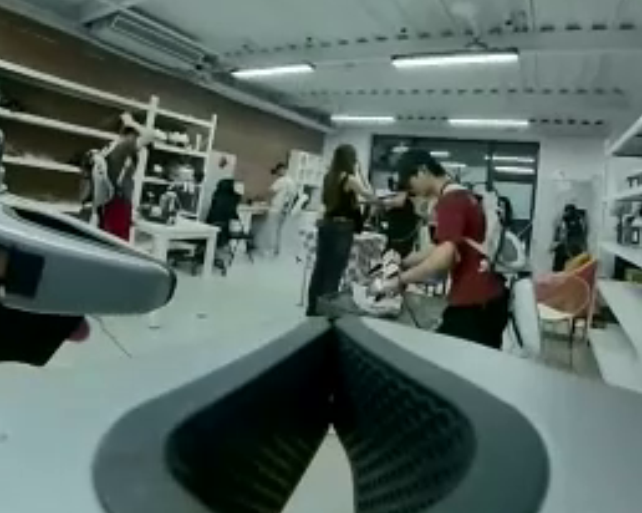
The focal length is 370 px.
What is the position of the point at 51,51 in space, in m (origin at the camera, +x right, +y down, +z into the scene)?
(-2.962, -1.974, 3.088)

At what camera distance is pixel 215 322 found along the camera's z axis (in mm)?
3134

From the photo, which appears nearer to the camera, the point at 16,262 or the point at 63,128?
the point at 16,262

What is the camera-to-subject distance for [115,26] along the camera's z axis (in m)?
3.00

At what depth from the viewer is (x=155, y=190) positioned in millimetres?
4206

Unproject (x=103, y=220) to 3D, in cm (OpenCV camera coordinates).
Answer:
(-154.0, -18.4, 248.0)

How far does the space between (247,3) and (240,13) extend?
26.2 cm

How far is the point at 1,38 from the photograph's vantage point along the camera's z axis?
2.61m

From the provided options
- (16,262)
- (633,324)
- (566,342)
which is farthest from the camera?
(566,342)

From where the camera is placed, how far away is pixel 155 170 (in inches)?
164.61

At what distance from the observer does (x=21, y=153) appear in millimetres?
3054

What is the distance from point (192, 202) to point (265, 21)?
7.843 ft

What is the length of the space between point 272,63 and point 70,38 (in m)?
2.35

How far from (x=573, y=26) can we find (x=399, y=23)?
1.58 m

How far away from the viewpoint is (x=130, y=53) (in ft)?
12.64

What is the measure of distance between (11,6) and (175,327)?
348.1 cm

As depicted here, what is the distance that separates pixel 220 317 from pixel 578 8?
12.769 ft

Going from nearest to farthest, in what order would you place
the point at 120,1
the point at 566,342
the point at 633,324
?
the point at 633,324
the point at 120,1
the point at 566,342

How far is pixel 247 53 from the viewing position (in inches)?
160.50

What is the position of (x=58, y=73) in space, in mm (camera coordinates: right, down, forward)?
(-2896, -1771, 3234)

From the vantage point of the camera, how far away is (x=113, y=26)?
2.99m

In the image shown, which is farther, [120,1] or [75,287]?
[120,1]
